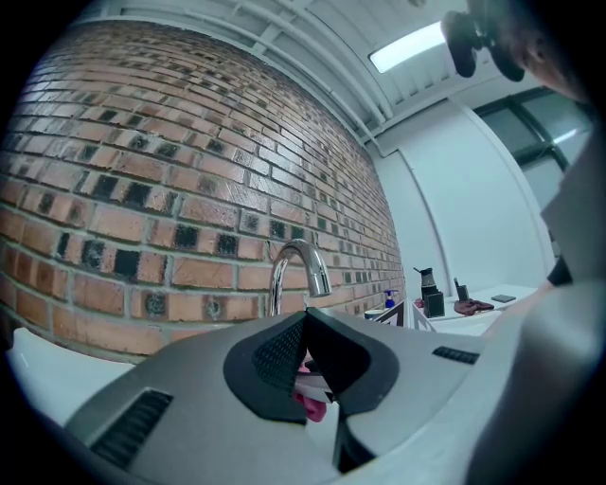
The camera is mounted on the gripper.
At which pixel can you see the chrome gooseneck faucet, and how far away, in centimeters? (277, 278), 23 centimetres
What's the depth to point (407, 322), in centimeters? No need to be exact. It's about 9 centimetres away.
